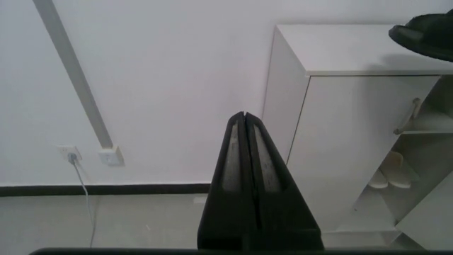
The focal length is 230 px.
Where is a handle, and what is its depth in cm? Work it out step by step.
Position in the image: (415, 105)
Edges: (398, 133), (420, 99)
Span in pixels = √((420 − 398)² + (133 − 99)²) = 40 px
Real span ≈ 7.9 cm
Distance from the camera = focal length × real span ÷ span in pixels = 230 × 7.9 ÷ 40 = 45.4 cm
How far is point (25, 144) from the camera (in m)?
0.81
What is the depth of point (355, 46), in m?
0.44
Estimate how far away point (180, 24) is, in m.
0.56
